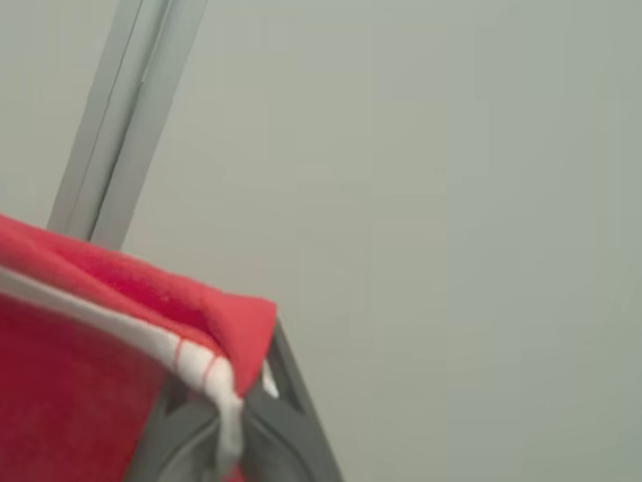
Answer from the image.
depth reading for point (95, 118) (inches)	18.1
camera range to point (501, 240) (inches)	17.4
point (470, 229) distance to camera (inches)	17.5
